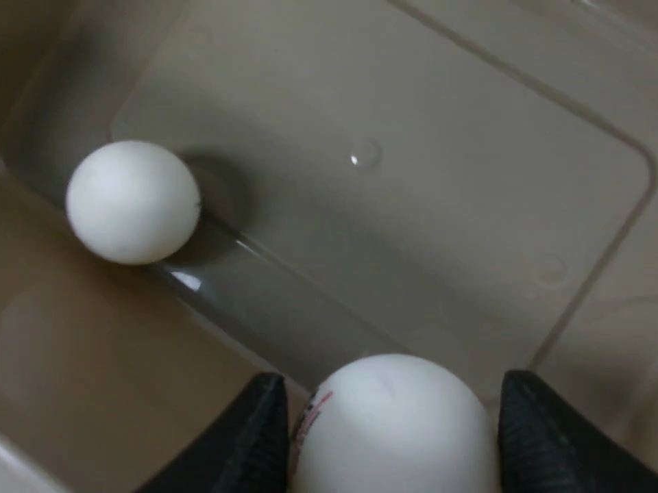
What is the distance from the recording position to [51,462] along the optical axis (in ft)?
0.467

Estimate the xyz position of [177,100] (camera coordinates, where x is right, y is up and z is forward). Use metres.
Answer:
(-0.055, 0.053, 0.233)

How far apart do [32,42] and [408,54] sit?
0.434ft

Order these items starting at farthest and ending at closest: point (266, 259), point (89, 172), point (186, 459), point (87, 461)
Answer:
point (266, 259) → point (89, 172) → point (87, 461) → point (186, 459)

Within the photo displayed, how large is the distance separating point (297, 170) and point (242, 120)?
0.027 m

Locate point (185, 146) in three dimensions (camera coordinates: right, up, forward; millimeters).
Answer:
(-52, 36, 230)

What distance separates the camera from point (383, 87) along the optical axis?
0.218 metres

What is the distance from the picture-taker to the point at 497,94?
210 millimetres

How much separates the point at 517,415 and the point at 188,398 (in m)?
0.117

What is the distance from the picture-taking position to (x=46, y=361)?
0.564 ft

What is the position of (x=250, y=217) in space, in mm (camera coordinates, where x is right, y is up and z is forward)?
(-28, 10, 224)

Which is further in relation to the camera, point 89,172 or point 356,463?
point 89,172

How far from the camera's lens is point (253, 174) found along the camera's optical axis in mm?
225

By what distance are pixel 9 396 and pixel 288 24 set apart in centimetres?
15.0

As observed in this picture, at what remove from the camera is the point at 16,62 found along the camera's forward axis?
0.228 metres

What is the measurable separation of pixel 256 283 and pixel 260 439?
0.423 ft

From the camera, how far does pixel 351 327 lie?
0.215m

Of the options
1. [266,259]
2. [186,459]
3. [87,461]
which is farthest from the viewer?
[266,259]

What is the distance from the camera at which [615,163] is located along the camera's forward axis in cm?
20.1

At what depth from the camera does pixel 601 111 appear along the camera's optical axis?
20.3 centimetres

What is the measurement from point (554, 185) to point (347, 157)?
0.234 ft

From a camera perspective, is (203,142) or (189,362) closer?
(189,362)

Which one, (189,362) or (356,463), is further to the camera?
(189,362)
